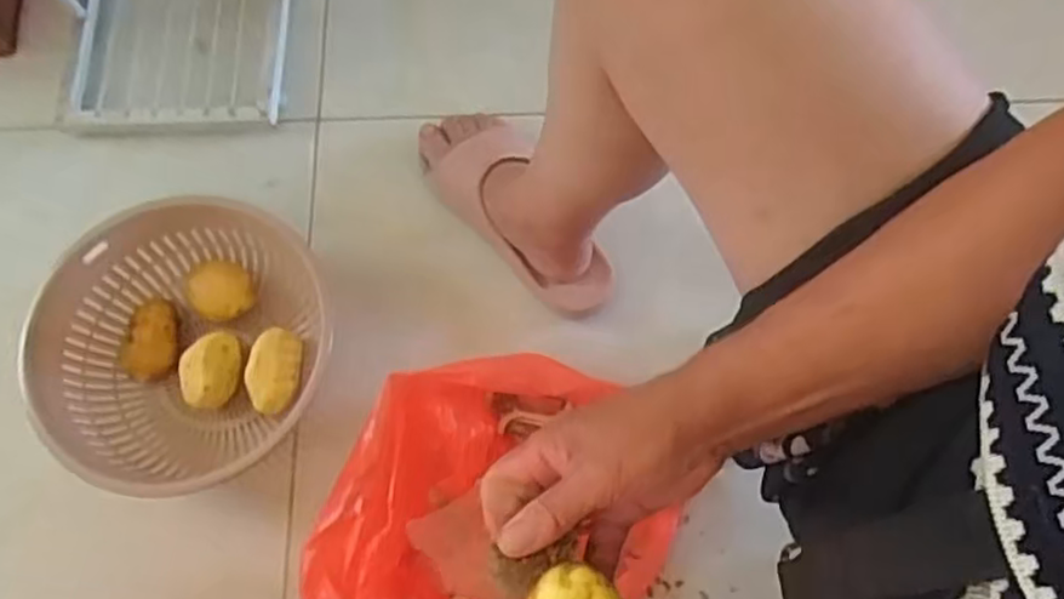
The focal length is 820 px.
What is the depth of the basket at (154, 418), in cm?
73.0
